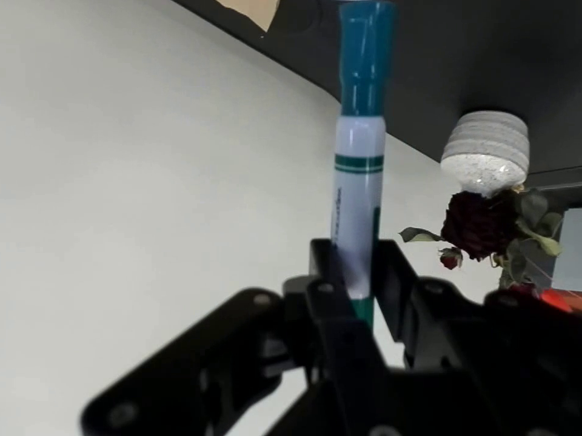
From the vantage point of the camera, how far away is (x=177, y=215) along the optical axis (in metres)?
0.535

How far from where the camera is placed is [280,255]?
1.974 feet

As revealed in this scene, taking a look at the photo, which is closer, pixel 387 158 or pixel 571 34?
pixel 571 34

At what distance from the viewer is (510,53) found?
348 millimetres

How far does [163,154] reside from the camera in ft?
1.717

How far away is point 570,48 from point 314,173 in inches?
13.61

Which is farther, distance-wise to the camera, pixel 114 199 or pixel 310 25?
pixel 114 199

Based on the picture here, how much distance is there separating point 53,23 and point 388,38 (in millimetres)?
448

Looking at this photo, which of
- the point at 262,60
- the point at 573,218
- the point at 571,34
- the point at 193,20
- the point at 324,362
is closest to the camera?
the point at 324,362

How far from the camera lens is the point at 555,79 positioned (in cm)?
36.1

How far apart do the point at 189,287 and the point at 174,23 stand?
319 millimetres

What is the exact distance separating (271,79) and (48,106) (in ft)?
0.894

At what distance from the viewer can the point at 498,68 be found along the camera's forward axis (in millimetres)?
368

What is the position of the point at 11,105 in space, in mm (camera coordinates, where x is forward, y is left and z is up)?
(444, 286, 116)

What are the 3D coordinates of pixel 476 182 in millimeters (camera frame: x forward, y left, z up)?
(435, -177, 34)

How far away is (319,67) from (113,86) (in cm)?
23.3

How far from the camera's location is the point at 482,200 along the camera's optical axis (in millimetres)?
425

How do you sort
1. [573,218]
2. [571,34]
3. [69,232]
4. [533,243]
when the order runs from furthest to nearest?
[573,218] > [69,232] > [533,243] > [571,34]

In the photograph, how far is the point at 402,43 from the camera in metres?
0.370

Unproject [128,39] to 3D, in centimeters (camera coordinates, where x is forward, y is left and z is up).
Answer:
(49.9, 18.5, 20.4)

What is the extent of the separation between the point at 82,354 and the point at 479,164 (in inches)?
18.29

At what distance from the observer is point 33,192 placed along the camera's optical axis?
461mm

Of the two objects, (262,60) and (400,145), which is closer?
(262,60)
